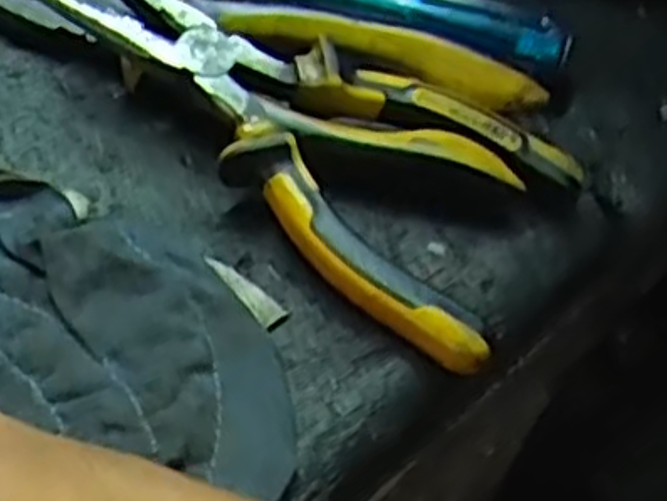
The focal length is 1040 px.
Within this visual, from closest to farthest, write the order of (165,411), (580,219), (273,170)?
(165,411)
(273,170)
(580,219)

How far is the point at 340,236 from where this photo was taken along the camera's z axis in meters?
0.310

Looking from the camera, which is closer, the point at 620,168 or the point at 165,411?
the point at 165,411

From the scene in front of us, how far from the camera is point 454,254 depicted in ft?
1.105

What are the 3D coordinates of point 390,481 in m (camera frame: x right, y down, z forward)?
(0.017, 0.072, 0.324)

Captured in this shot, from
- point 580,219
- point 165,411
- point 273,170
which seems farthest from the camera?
point 580,219

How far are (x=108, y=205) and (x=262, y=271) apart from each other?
5.6 cm

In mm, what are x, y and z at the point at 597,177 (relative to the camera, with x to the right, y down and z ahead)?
(90, -25, 366)

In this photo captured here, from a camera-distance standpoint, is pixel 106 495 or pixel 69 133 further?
pixel 69 133

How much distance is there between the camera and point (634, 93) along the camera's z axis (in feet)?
1.275

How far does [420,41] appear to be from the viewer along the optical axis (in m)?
0.349

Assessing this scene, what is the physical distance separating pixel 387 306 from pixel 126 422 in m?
0.082

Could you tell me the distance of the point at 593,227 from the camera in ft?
1.168

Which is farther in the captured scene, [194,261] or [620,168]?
[620,168]

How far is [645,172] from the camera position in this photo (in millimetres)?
370

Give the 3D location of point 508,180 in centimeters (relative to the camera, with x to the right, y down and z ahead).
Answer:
(5.5, -2.2, 33.7)

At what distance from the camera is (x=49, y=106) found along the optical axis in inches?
13.79

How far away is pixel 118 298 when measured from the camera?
0.983 feet

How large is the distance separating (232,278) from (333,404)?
5.0 centimetres

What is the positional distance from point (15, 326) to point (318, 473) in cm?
9.7

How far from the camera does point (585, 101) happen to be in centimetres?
38.4

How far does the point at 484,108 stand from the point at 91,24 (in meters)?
0.131

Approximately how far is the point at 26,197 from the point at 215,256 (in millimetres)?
63
